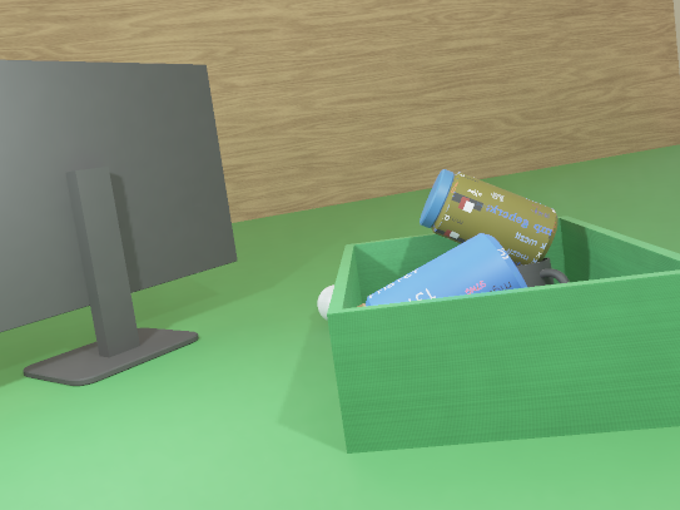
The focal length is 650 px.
I'd like the distance from the camera to the monitor at pixel column 34, row 197.

85.5 centimeters

For the jar at pixel column 491, row 214 and the spot at pixel column 653, row 233, whose distance to the camera is larger?

the spot at pixel column 653, row 233

Along the viewing direction, how far away is the spot at pixel column 58, row 374?

86.8 centimeters

Find the distance between the spot at pixel column 514, row 355 and the camera.

53.6 centimeters

distance from camera to the spot at pixel column 149, row 93?

101.7 centimeters

